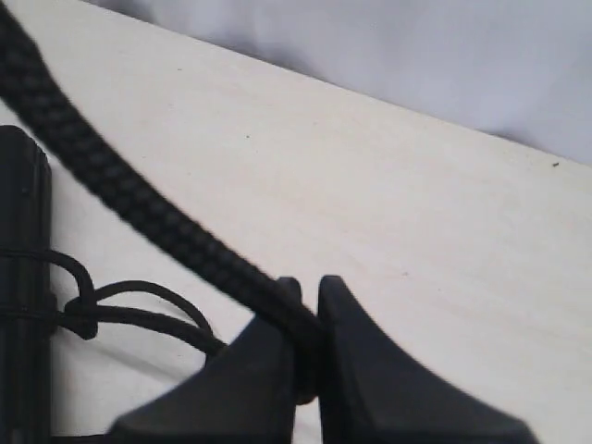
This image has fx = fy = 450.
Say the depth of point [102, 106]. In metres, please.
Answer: 0.414 metres
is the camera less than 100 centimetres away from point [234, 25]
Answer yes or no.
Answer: yes
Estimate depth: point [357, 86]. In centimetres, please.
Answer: 44.3 centimetres
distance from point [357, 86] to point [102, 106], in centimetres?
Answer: 23.8 centimetres
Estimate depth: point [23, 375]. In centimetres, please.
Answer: 24.8 centimetres
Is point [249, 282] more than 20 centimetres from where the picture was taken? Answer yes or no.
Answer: no
